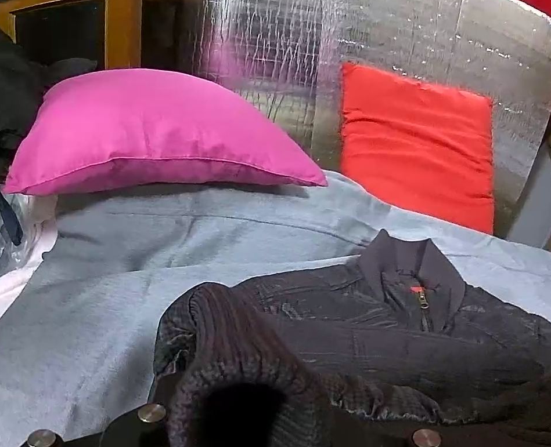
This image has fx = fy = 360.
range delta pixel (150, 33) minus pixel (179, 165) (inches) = 11.9
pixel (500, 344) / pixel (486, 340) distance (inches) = 0.9
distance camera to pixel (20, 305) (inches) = 13.7
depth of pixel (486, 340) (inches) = 14.4
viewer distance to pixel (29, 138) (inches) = 12.9
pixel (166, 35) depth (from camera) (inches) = 31.1
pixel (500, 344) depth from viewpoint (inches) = 14.1
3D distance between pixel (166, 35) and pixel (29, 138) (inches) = 23.6
